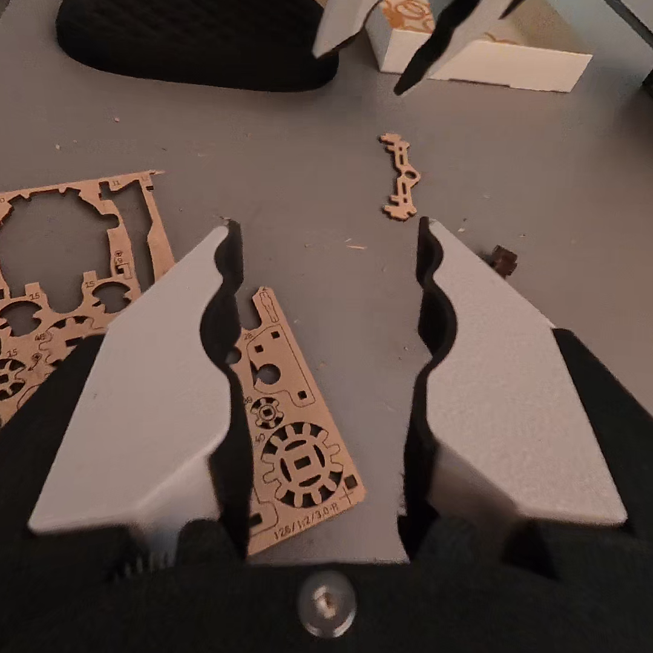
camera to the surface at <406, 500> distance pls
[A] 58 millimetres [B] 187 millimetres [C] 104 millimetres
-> [B]
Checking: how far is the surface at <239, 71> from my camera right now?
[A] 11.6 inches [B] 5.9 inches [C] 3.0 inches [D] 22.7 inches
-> [A]
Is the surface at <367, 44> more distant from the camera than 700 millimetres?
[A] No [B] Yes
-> [A]
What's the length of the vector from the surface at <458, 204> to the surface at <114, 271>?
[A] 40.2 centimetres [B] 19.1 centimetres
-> [B]
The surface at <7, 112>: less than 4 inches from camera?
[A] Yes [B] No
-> [B]
